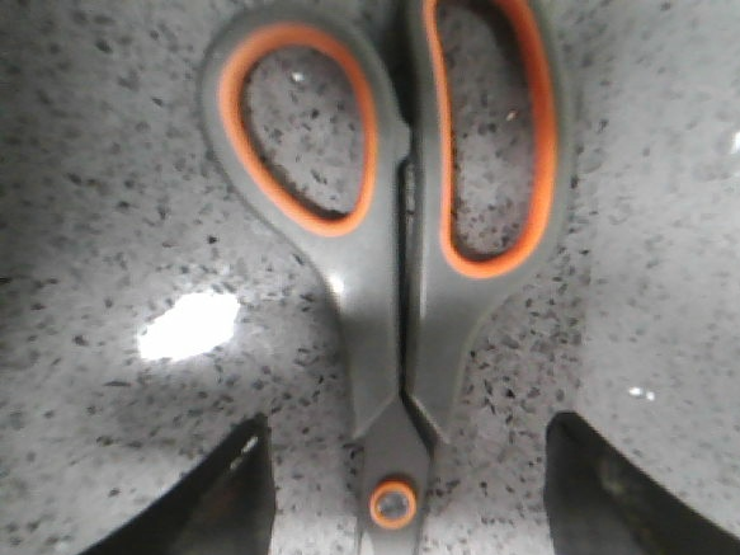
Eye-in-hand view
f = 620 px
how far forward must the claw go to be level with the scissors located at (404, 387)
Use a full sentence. The forward offset of the scissors located at (404, 387) from the gripper's fingertips along the gripper's pointing direction is 25 millimeters.
